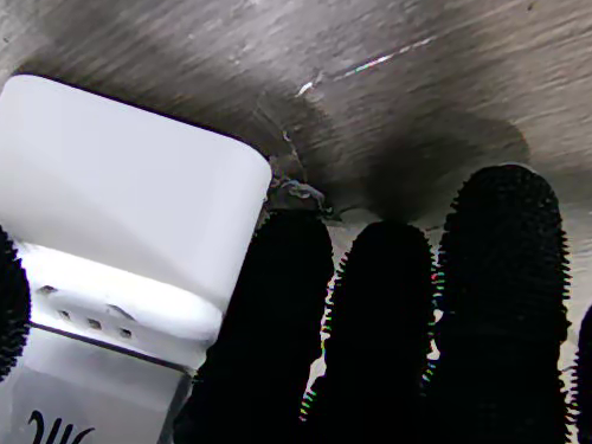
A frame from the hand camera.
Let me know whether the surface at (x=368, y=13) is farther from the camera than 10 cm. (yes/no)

no

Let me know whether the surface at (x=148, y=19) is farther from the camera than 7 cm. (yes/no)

yes

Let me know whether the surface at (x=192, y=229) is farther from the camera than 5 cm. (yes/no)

yes

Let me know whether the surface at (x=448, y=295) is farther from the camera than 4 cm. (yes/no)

yes

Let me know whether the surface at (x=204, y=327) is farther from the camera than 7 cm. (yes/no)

yes

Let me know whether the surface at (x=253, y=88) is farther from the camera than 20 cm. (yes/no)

no

